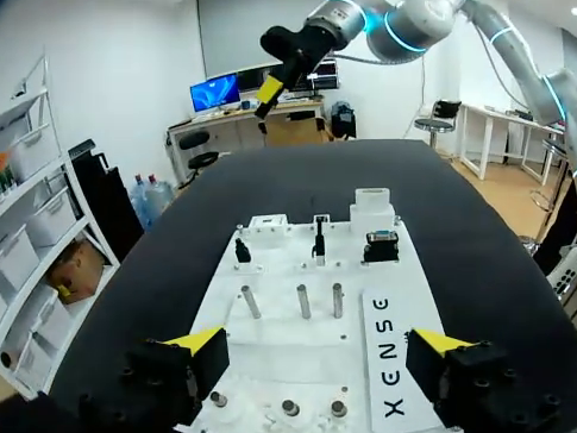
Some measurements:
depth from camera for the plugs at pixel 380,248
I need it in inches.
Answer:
Maybe 10.1 inches.
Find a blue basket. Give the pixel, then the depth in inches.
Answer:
There isn't a blue basket in this view.
